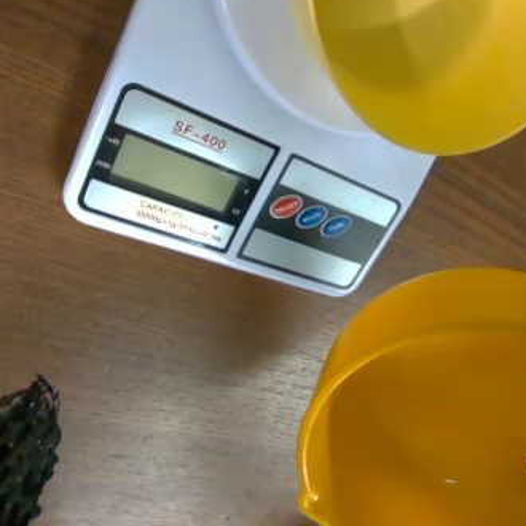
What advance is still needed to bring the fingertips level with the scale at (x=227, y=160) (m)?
0.141
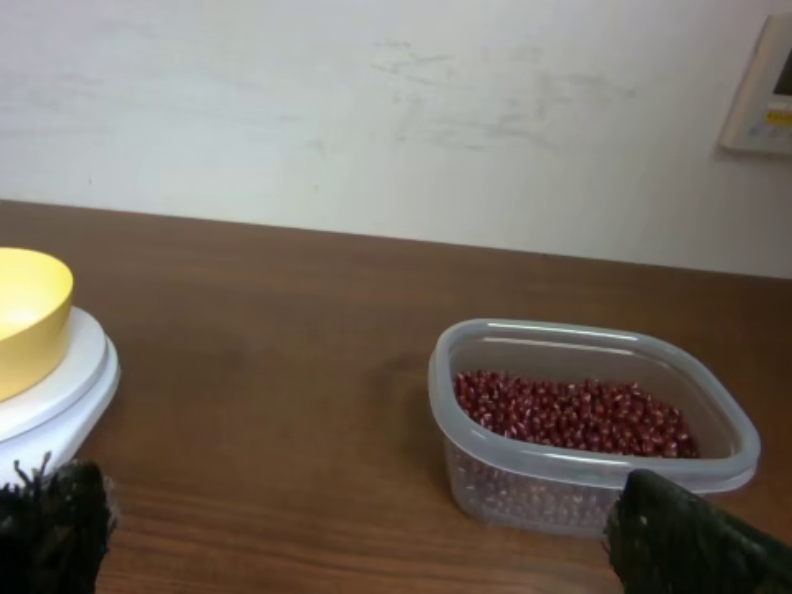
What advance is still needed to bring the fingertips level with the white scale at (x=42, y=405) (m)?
0.169
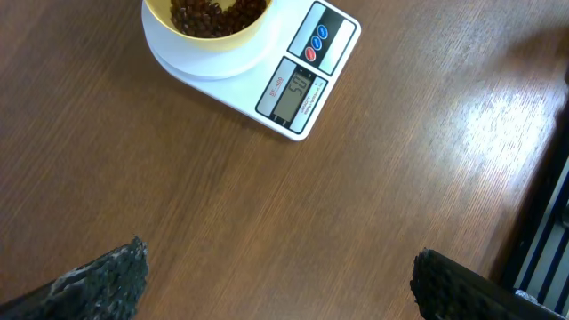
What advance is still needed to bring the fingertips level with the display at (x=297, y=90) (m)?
0.239
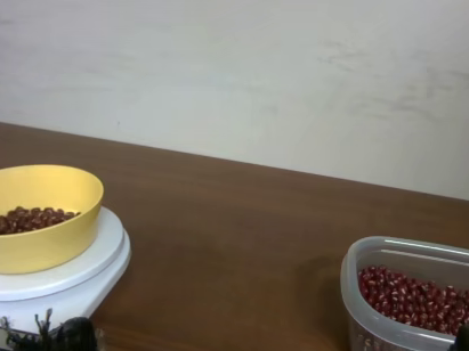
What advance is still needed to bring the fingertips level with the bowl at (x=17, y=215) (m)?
0.229
